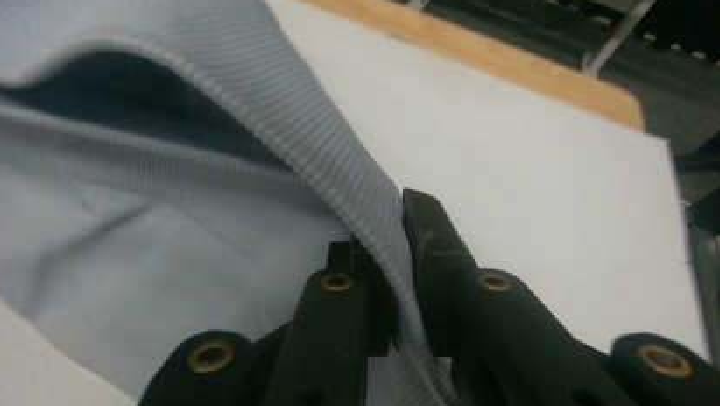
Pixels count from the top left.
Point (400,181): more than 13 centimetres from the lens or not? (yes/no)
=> Yes
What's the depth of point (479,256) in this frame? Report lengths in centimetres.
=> 22.3
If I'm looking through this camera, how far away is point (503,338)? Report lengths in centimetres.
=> 6.1
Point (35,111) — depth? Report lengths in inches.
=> 6.4
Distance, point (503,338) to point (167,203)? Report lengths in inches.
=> 7.0
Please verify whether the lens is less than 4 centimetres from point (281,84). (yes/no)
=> No
